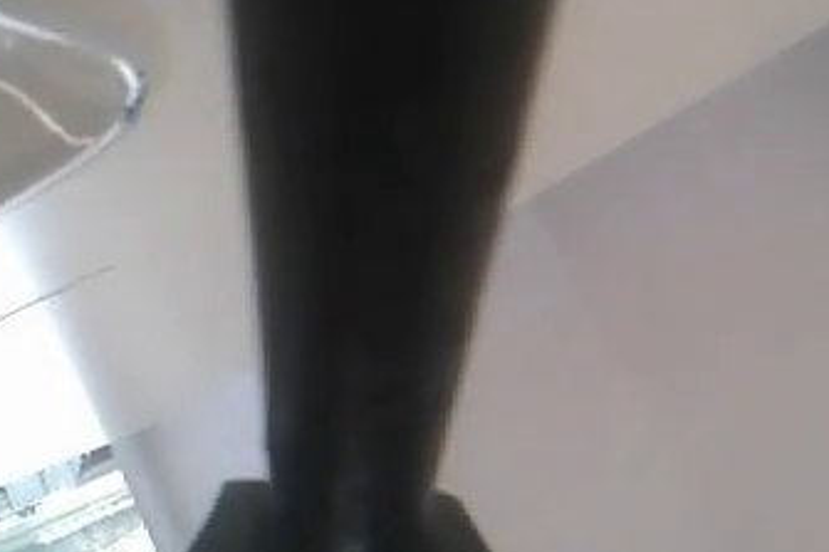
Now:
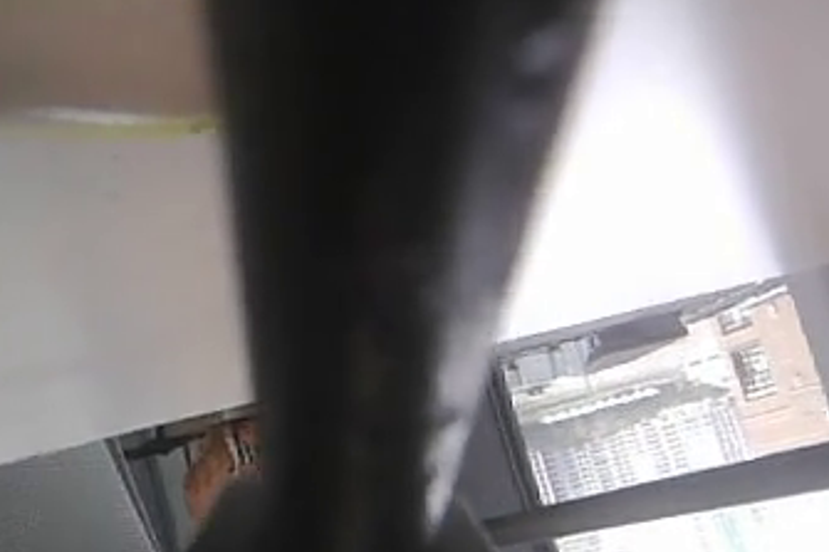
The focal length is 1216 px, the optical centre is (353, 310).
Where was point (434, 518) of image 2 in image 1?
on the gripper
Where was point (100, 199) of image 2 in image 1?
out of view
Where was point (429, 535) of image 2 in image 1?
on the gripper
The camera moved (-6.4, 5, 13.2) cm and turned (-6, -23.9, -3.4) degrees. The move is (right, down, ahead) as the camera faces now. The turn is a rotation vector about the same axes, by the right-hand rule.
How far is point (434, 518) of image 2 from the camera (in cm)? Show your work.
Same point in image 1: it moves with the camera, so can't triangulate
Depth ≈ 10.1 cm
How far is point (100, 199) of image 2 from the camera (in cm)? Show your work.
Same point in image 1: out of view, so can't triangulate
Depth ≈ 18.3 cm
